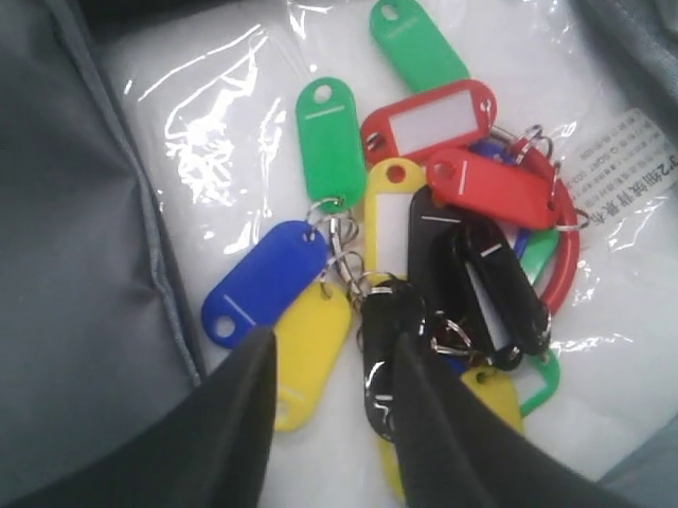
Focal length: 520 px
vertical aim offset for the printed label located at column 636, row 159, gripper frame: Up 3.2 cm
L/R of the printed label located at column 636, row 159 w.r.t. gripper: Right
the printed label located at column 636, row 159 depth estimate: 17.9 cm
